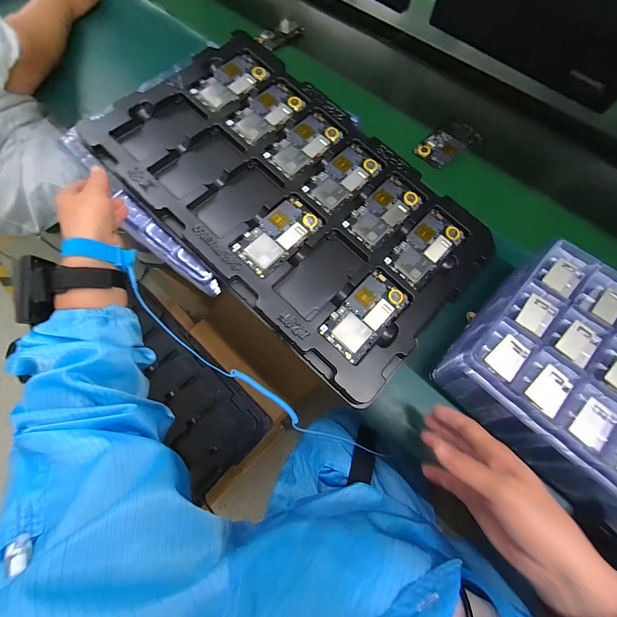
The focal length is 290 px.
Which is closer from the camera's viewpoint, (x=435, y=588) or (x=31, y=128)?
(x=435, y=588)

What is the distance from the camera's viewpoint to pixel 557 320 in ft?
1.047

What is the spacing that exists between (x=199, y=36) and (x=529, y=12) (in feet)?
2.181

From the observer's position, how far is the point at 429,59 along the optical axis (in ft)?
2.385

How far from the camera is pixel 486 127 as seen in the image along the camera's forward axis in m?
0.743

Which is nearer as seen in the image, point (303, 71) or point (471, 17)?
point (471, 17)

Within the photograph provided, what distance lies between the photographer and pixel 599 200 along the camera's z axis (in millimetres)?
613

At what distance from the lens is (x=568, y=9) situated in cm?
48.2

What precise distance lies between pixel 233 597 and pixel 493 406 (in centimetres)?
29.1

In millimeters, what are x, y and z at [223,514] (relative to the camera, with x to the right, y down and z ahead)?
(-277, 672, 952)

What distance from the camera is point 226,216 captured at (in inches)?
16.50

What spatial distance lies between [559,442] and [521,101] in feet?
2.546

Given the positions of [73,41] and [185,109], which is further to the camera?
[73,41]

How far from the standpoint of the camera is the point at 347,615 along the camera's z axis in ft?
0.581

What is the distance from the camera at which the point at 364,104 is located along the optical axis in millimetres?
818

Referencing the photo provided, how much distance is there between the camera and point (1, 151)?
63.6 centimetres

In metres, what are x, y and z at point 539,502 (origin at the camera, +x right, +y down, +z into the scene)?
(0.171, 0.143, 0.214)

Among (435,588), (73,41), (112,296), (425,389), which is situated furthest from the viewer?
(73,41)

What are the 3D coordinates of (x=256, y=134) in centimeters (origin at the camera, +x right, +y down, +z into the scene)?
(-8.3, -27.7, 46.2)

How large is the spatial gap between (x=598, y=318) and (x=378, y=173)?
1.109 ft

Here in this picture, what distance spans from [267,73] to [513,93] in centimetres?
59.2

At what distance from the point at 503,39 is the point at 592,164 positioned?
0.310 metres

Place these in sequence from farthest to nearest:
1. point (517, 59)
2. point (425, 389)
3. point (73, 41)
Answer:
1. point (73, 41)
2. point (517, 59)
3. point (425, 389)
